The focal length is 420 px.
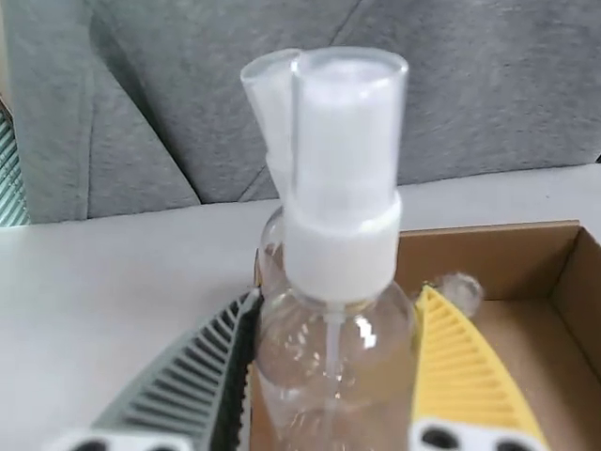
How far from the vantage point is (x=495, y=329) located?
22.7 cm

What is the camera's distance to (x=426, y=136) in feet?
1.045

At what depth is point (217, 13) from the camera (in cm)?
23.7

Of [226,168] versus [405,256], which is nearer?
[405,256]

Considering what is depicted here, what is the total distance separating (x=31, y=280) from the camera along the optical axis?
28.2 centimetres

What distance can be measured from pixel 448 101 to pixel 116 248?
0.255 m

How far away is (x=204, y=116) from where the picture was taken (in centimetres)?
28.0

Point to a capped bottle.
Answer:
(333, 367)

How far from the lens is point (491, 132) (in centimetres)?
31.6

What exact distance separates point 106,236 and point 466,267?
0.244 meters

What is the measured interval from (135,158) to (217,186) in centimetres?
6.2

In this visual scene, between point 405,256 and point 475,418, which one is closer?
point 475,418

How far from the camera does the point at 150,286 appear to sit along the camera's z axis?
0.270m

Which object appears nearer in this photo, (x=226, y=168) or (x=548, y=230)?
(x=548, y=230)

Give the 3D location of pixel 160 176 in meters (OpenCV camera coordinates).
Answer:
(-0.101, -0.036, 0.302)

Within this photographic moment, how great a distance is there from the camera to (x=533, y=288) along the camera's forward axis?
9.26 inches

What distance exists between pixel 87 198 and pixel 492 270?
27.0cm

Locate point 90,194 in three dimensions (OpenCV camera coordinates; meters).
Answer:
(-0.151, -0.023, 0.303)
